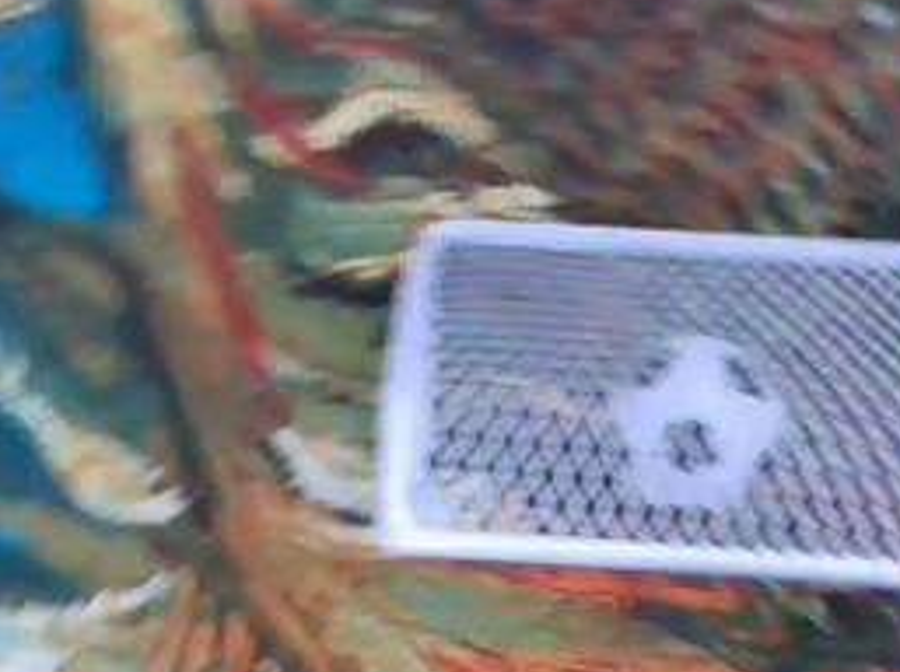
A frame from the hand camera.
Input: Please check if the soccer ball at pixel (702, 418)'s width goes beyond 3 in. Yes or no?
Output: no
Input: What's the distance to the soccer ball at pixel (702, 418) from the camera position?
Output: roughly 0.322 m
